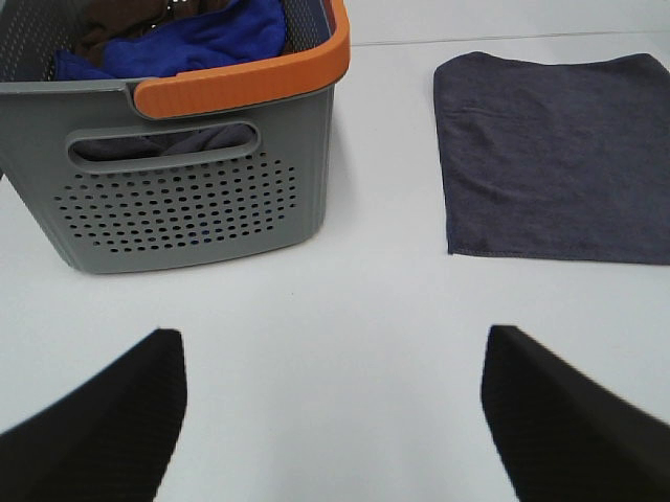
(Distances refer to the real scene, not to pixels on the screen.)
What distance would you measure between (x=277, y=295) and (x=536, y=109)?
0.397m

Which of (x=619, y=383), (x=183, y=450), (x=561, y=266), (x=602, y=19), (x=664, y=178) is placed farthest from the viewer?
(x=602, y=19)

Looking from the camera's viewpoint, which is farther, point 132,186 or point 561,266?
point 561,266

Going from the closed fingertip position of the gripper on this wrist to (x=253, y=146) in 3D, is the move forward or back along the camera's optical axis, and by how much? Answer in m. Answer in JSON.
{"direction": "forward", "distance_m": 0.233}

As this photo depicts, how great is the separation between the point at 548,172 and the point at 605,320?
179mm

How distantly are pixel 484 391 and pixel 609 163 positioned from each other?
51.7cm

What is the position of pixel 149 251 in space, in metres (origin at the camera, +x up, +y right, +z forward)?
(-0.019, -0.148, 0.418)

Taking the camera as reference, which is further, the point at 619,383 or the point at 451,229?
the point at 451,229

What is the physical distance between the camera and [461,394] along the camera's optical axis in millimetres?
378

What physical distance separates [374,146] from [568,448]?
0.499 meters

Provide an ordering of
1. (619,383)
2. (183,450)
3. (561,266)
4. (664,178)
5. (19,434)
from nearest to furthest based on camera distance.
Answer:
(19,434)
(183,450)
(619,383)
(561,266)
(664,178)

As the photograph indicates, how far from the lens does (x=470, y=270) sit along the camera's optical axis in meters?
0.455

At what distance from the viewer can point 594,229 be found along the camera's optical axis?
1.609ft

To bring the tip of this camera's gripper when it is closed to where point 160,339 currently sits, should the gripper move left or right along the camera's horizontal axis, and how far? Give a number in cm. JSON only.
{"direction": "left", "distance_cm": 3.6}

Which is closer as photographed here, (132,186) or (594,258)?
(132,186)

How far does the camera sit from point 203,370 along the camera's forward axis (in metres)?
0.386

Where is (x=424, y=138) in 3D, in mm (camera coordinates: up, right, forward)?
(101, 103, 579)

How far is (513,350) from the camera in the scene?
0.341ft

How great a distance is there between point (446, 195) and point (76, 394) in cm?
46.1

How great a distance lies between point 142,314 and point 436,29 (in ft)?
1.877

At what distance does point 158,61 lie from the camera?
557 millimetres

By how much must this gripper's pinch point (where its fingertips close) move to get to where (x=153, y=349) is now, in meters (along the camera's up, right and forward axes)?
(0.008, -0.035, -0.018)

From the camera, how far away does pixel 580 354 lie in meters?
0.402

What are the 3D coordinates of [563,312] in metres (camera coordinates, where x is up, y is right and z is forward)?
(-0.069, 0.190, 0.428)

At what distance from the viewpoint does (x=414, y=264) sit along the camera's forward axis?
18.03 inches

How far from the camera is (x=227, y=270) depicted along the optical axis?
17.65 inches

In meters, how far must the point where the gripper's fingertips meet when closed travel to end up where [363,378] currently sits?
0.277
